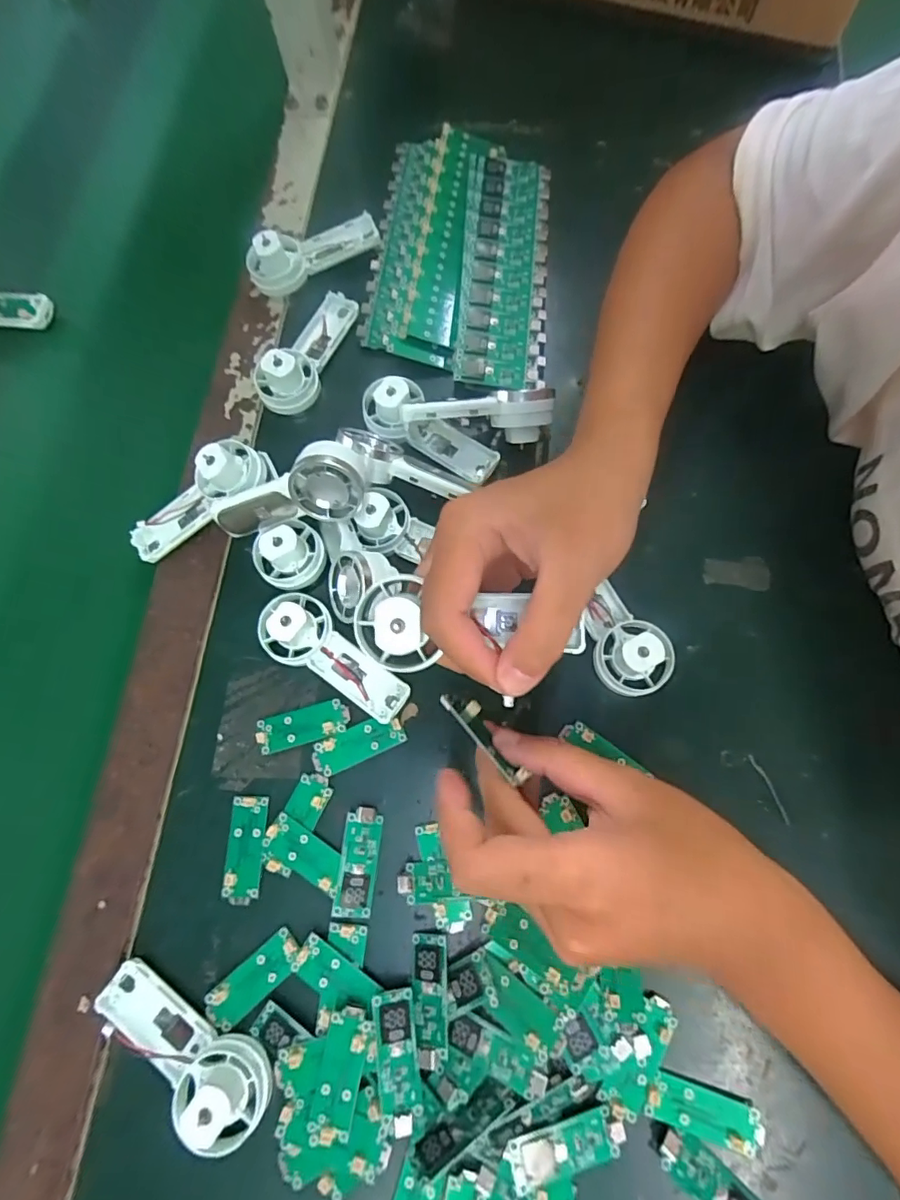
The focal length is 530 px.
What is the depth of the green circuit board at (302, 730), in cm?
29.7
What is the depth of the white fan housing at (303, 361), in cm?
35.1
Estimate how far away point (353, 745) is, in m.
0.29
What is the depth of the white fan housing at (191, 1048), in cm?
24.5
